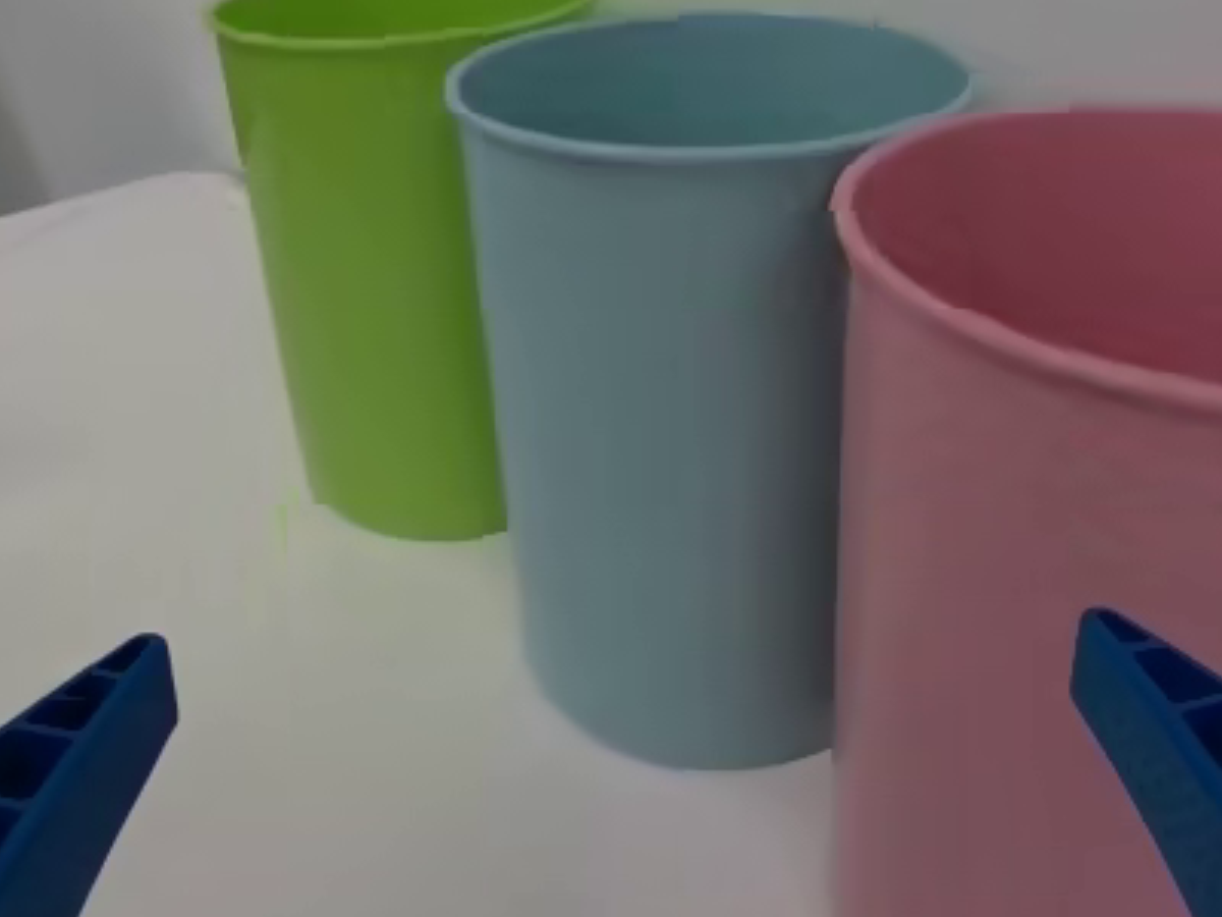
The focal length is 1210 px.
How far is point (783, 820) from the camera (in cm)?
38.8
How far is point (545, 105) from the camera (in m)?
0.428
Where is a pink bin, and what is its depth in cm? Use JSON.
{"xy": [997, 738], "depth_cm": 25.3}
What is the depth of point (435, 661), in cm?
46.0
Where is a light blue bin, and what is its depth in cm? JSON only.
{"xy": [679, 371], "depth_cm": 33.6}
